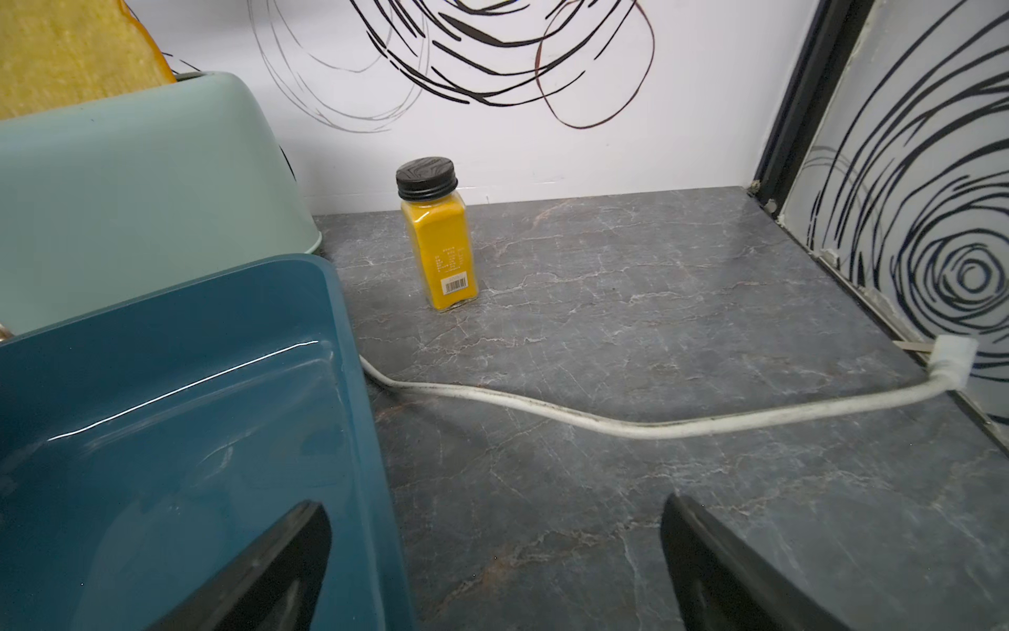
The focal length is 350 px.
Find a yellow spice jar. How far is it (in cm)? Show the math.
Location: (441, 241)
Opposite edges: (410, 240), (467, 224)
Size in the image = sqrt((467 - 410)**2 + (240 - 224)**2) = 59 px
Real size ~ 4.3 cm
Distance = focal length * real size / size in the image = 350 * 4.3 / 59 = 25.5 cm
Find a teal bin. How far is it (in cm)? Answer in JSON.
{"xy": [164, 414], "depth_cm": 24.7}
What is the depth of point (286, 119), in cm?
45.0
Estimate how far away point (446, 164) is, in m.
0.25
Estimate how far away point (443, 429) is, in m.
0.22
